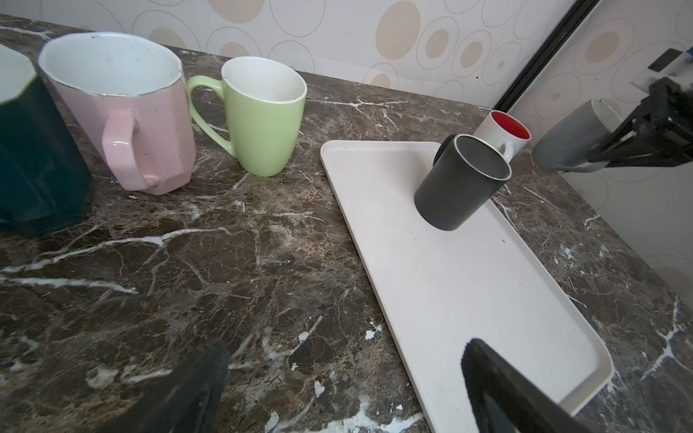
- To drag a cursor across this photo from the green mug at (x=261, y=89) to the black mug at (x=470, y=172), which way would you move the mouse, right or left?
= right
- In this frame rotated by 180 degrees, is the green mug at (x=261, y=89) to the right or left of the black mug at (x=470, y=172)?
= right
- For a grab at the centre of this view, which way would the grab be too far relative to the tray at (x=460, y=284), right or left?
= left
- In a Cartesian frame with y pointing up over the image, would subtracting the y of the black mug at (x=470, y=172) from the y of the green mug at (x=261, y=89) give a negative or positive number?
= positive
